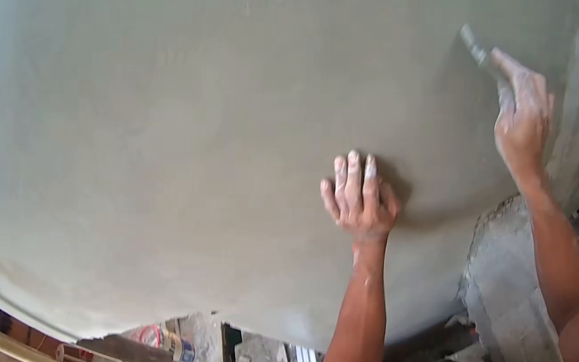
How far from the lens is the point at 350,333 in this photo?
1.142 feet

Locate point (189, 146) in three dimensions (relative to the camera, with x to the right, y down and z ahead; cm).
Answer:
(-11.8, -4.2, 30.6)

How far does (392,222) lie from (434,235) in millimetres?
269

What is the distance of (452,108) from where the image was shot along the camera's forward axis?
0.332m

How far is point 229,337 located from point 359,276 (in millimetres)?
1600

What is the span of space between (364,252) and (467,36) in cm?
34.4

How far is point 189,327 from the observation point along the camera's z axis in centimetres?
178.2

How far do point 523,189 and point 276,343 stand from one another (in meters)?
1.619

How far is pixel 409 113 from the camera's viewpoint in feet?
1.105

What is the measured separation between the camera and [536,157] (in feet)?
0.741

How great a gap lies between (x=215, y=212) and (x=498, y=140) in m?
0.392

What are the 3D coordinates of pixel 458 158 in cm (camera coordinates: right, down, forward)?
(28.7, -4.2, 40.4)

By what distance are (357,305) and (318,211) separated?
158 mm

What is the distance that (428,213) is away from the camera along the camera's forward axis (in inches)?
19.57

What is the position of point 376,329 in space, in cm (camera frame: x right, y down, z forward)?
(13.1, 22.4, 35.7)

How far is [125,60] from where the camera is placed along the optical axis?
225mm

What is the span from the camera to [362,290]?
386mm

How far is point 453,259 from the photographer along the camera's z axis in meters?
0.707

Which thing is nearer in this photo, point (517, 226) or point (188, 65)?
point (188, 65)
